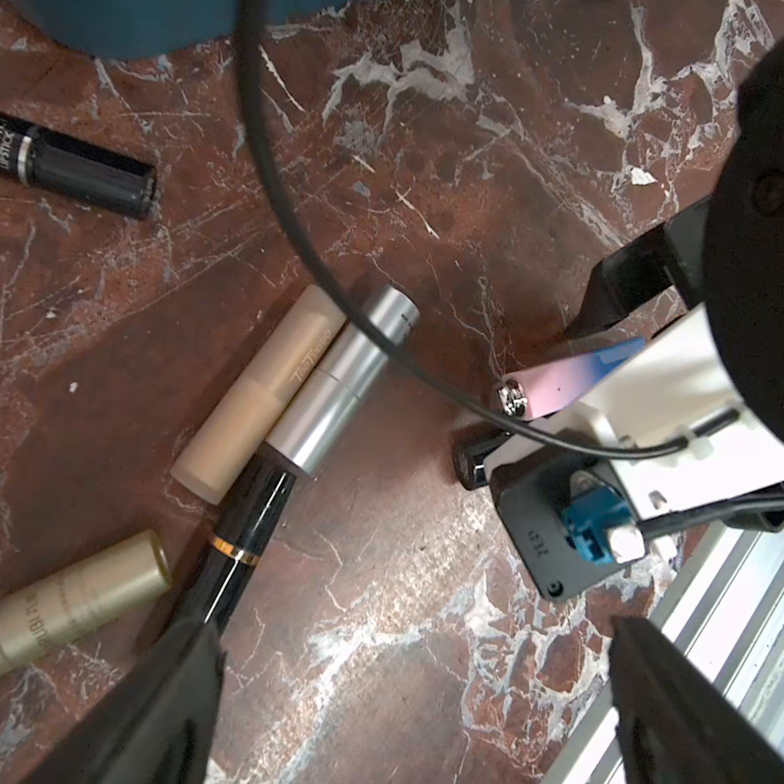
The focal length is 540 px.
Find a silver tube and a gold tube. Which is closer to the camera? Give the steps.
Silver tube: pixel (342, 382), depth ≈ 20.4 cm
Gold tube: pixel (46, 612), depth ≈ 16.7 cm
Compare the depths: 16.7 < 20.4
Closer: gold tube
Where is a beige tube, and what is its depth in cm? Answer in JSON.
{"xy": [263, 397], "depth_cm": 19.7}
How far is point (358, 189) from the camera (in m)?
0.238
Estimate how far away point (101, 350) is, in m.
0.198
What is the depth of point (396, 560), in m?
0.222
